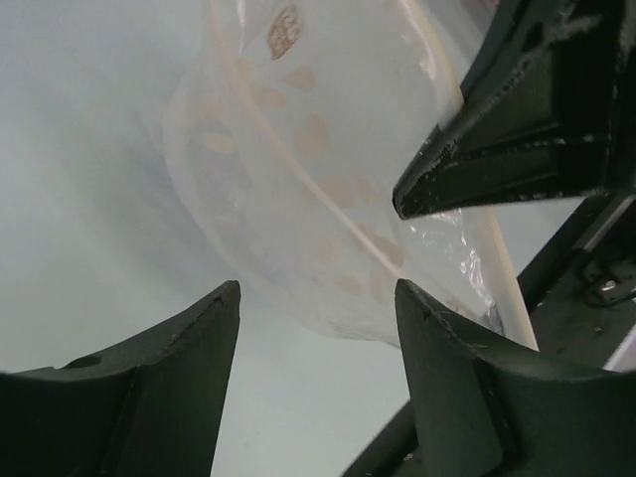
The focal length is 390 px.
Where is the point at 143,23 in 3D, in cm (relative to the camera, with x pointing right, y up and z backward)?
(-17.9, 21.9, -40.8)

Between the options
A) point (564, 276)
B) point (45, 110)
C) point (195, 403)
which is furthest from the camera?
point (564, 276)

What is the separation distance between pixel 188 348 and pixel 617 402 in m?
0.081

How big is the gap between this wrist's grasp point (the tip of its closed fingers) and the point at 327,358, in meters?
0.288

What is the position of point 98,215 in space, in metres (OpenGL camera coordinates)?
(-0.211, 0.019, -0.380)

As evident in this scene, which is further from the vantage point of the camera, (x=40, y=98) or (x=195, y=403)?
(x=40, y=98)

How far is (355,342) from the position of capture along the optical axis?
423mm

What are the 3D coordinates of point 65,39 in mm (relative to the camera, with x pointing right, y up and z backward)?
(-248, 193, -390)

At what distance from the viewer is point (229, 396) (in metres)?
0.391

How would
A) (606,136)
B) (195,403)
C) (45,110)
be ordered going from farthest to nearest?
(45,110) > (606,136) > (195,403)

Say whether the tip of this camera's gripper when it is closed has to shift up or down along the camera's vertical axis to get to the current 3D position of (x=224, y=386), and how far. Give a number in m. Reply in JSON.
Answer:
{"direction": "down", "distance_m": 0.031}

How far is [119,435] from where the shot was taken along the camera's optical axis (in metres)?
0.064

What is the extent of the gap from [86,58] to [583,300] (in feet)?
2.037

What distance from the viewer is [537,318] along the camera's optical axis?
468mm

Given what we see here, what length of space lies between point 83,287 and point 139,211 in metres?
0.088

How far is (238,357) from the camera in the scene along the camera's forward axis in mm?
396

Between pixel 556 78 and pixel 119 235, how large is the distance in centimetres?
37.3

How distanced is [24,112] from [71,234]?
0.123 metres

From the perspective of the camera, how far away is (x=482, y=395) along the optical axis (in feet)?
0.235

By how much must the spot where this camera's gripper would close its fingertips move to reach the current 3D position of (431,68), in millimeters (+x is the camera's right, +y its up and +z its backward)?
(51, 89, -19)

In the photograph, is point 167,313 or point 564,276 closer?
point 167,313

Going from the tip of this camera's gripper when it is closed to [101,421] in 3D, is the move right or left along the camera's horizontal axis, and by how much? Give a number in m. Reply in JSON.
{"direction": "left", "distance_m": 0.030}

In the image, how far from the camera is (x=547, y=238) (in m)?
0.487

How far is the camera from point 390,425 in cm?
42.6

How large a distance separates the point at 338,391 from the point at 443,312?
0.336 m

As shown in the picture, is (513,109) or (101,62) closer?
(513,109)

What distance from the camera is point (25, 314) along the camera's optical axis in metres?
0.360
